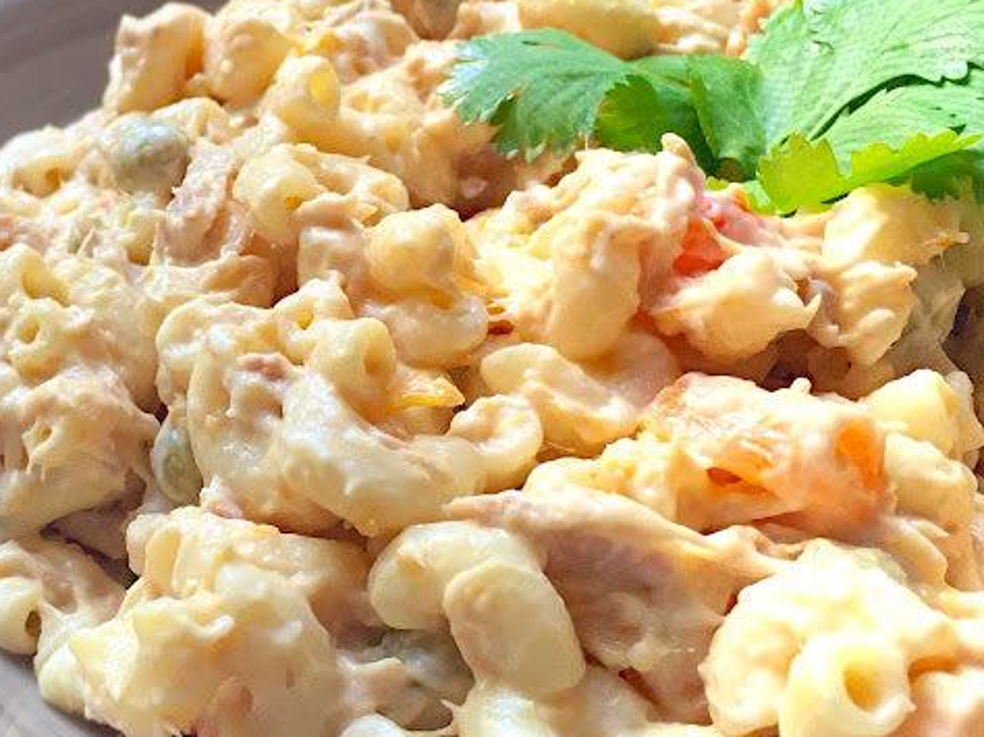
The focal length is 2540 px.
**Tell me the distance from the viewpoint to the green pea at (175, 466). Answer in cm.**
The depth is 25.0 cm.

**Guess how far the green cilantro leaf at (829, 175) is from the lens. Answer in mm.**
About 253 mm.

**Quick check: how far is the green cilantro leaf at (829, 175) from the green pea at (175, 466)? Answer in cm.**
Looks like 7.1 cm.

